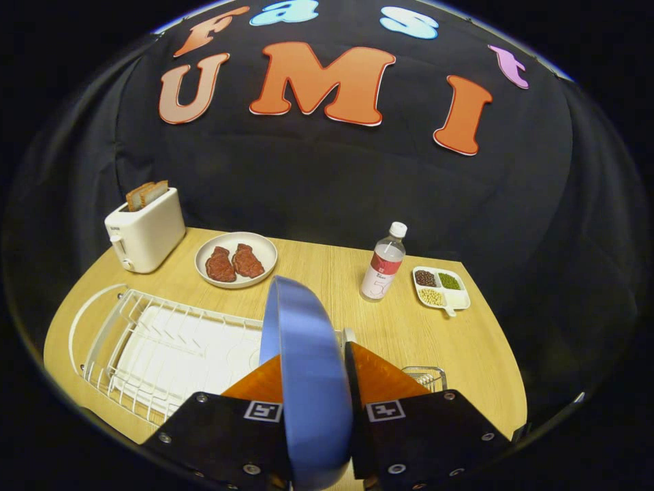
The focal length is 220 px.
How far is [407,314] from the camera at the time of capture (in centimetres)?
41.5

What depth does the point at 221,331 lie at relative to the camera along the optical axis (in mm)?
312

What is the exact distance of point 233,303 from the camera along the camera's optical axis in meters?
0.38

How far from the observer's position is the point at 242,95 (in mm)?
430

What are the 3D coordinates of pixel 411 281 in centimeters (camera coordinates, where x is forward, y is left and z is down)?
(50.3, -20.2, 9.7)

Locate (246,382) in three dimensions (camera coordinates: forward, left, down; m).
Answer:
(0.084, 0.039, 0.076)

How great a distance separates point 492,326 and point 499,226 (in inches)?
16.34

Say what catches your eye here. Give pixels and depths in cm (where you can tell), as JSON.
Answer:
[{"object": "white plate", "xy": [236, 260], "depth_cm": 46.3}, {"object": "blue plate", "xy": [305, 354], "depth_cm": 9.1}, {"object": "clear water bottle", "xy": [383, 262]}, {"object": "white wire dish rack", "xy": [155, 348]}, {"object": "small wire basket", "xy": [426, 375]}, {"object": "white toaster", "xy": [145, 232], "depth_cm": 35.3}]

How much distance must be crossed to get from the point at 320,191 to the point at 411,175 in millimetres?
256

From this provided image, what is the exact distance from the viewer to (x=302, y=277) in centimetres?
47.0

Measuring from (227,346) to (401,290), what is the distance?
37.6cm

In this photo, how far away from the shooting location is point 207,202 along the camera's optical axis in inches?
25.02

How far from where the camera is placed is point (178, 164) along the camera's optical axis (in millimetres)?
555

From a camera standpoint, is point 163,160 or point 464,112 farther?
point 163,160

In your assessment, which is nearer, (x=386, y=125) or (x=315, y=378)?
(x=315, y=378)

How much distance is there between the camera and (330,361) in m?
0.09

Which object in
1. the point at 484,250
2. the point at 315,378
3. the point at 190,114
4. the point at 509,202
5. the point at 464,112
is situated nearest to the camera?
the point at 315,378

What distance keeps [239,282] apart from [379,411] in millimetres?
384
